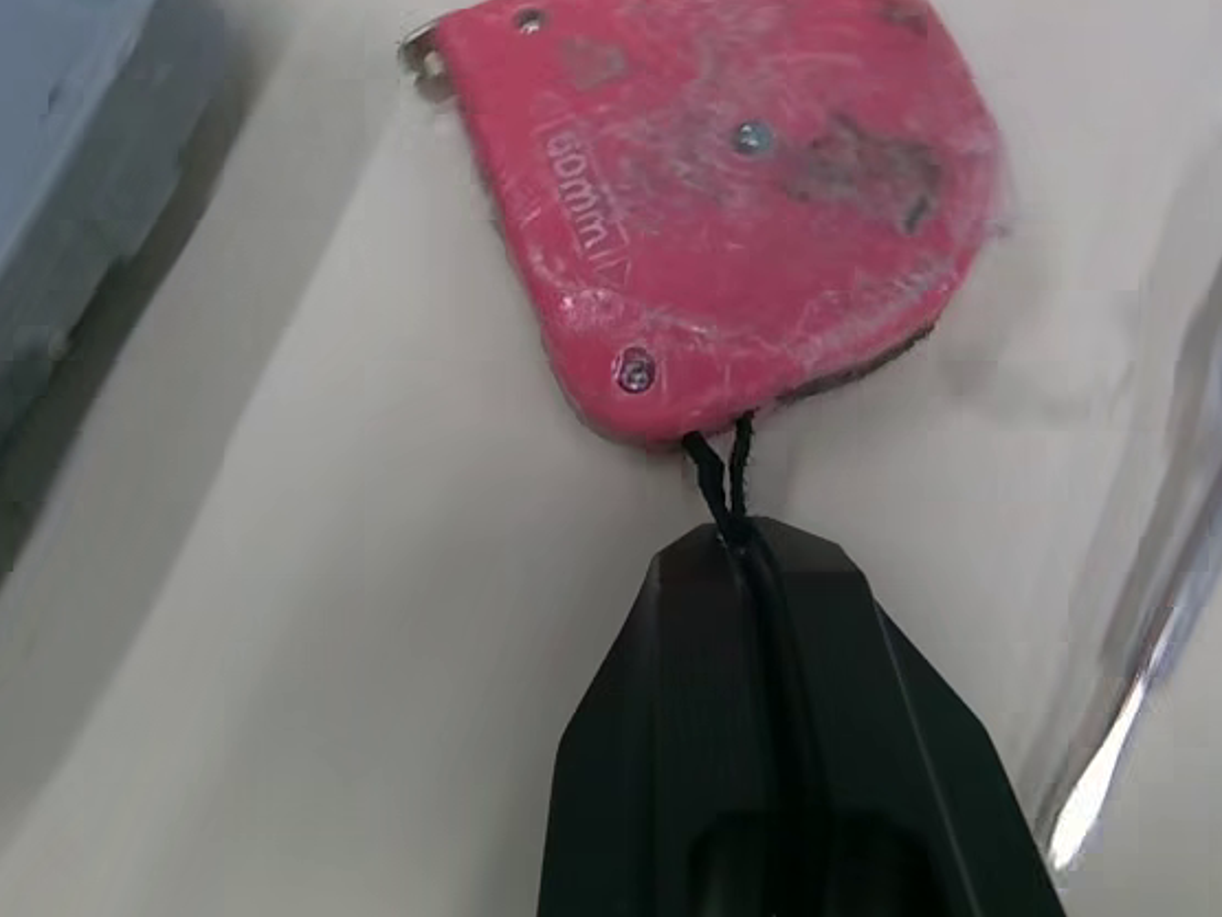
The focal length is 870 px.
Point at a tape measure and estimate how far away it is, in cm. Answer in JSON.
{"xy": [735, 159], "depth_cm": 9.9}
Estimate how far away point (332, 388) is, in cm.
10.8
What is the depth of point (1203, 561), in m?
0.098
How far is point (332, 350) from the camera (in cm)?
10.9
